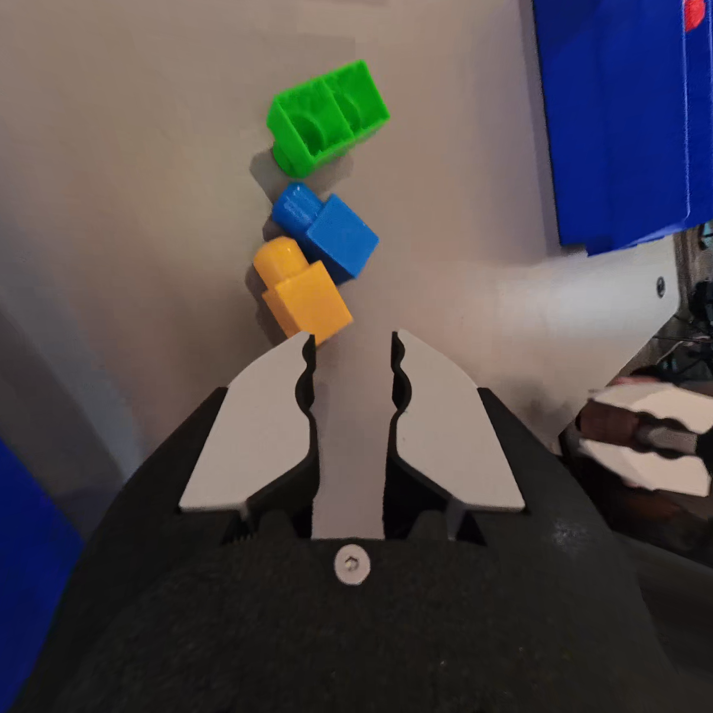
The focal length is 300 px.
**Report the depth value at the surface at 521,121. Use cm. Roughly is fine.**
Approx. 30 cm

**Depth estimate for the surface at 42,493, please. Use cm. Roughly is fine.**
Approx. 13 cm

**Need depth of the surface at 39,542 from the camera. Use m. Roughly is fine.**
Approx. 0.11 m

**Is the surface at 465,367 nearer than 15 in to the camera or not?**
Yes

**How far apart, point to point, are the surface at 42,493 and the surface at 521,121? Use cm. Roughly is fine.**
Approx. 45 cm

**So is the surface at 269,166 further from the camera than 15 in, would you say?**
No

